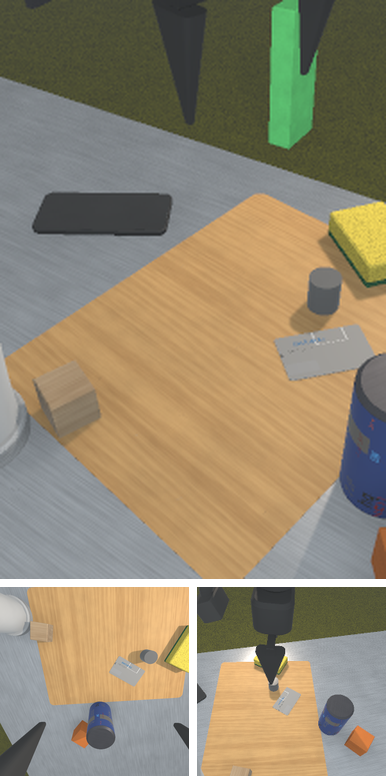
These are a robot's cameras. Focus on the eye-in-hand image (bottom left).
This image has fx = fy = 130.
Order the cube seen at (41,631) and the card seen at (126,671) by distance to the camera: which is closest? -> the cube
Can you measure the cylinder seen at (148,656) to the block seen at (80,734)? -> 281 millimeters
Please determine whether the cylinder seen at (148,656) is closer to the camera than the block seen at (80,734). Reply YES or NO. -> YES
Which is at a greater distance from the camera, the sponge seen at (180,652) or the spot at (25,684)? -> the spot at (25,684)
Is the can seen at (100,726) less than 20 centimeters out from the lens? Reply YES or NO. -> NO
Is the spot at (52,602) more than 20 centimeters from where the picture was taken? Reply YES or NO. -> YES
